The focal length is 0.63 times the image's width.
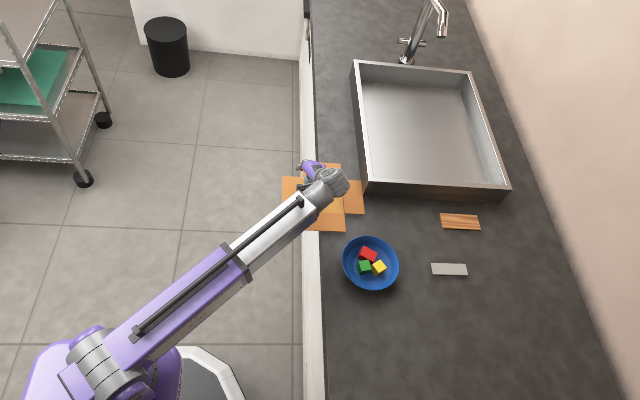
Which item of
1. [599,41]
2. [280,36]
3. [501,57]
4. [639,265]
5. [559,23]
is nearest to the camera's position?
[639,265]

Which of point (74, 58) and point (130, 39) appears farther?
point (130, 39)

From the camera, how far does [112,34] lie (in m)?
2.965

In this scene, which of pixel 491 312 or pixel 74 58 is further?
pixel 74 58

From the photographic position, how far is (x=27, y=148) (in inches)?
82.19

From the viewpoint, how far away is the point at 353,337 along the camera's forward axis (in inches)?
45.42

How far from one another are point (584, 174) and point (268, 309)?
1477mm

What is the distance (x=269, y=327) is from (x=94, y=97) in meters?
1.632

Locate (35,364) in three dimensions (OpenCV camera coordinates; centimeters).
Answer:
(-68.5, 39.6, 98.4)

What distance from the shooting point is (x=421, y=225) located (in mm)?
1397

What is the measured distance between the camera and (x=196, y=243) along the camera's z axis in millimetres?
2182

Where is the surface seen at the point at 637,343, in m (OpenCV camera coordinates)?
(0.912, 0.412, 1.173)

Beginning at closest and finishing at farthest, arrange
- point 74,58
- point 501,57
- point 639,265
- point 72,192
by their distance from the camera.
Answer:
1. point 639,265
2. point 501,57
3. point 74,58
4. point 72,192

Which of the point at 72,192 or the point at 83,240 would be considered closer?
the point at 83,240

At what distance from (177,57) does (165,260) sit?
1394mm

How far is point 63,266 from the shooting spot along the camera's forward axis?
6.594 feet

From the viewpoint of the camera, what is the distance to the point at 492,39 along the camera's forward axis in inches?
79.27

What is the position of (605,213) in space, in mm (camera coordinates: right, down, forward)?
(911, 43, 1304)

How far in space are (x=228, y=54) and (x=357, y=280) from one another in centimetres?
237.3

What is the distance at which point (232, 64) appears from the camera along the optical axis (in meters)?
2.985

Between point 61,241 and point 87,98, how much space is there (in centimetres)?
82.7

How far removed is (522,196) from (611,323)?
0.501 m

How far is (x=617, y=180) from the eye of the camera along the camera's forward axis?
126.7 centimetres
